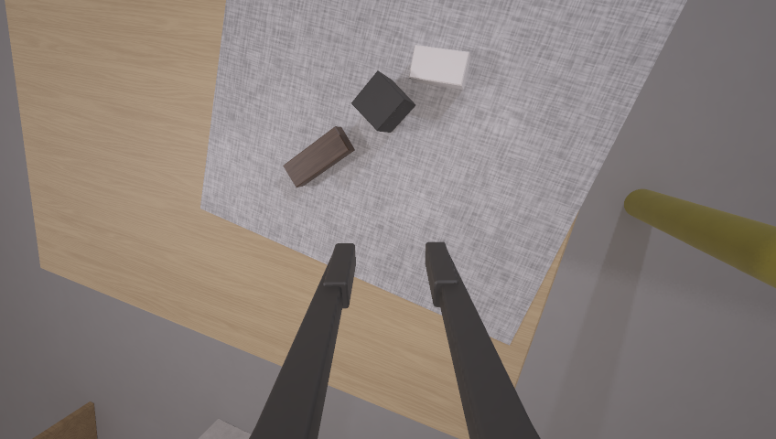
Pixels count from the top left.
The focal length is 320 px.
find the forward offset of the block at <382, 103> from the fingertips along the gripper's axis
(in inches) 8.3 inches
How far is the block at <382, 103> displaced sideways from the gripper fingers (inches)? left: 0.2 inches
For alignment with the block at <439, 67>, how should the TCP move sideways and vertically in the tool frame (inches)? right: 1.8 inches and up: 2.5 inches
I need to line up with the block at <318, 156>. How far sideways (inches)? left: 3.0 inches
